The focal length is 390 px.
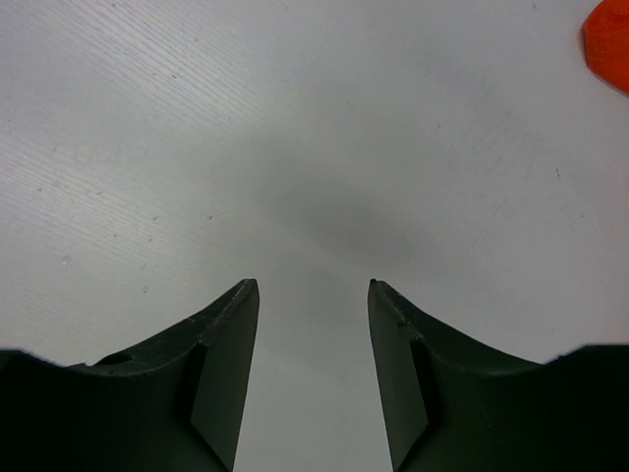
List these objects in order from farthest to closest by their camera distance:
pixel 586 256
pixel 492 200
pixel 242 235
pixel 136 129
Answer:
pixel 586 256 > pixel 492 200 > pixel 242 235 > pixel 136 129

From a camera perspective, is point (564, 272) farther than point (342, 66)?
Yes

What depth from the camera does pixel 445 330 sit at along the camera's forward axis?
9.2 cm

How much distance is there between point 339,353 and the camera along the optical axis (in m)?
0.305

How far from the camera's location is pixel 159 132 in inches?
9.55

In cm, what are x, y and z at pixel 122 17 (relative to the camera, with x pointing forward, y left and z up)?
(22.4, 11.0, 12.7)

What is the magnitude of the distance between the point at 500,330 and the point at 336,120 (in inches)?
8.88

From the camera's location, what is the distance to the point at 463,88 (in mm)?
271

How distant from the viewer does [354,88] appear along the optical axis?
25.7 cm

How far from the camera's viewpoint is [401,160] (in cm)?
27.6

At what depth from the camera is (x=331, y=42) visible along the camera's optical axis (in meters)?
0.248

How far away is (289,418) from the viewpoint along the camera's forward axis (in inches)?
12.28

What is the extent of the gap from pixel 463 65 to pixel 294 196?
149mm

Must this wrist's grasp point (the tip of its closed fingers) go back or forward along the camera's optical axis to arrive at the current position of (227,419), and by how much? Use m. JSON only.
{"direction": "back", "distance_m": 0.048}

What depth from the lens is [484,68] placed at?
0.271 meters

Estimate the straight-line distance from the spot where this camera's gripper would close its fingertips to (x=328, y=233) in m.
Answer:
0.133

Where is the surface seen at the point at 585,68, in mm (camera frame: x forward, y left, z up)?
(284, -203, 123)

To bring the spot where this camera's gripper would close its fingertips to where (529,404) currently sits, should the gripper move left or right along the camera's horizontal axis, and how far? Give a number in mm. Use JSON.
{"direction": "right", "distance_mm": 25}

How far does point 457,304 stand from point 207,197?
21.2 centimetres

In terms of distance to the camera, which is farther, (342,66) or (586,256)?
(586,256)

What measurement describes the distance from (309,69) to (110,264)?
183 mm

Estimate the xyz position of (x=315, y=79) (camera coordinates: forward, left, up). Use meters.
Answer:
(0.252, -0.003, 0.101)

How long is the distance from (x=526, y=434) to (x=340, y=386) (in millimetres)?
286

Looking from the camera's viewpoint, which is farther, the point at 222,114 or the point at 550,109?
the point at 550,109

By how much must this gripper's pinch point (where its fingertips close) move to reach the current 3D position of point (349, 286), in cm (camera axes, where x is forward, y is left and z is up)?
(14.4, -2.9, -1.9)

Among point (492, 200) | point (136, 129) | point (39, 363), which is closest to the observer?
point (39, 363)

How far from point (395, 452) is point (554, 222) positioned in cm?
28.0
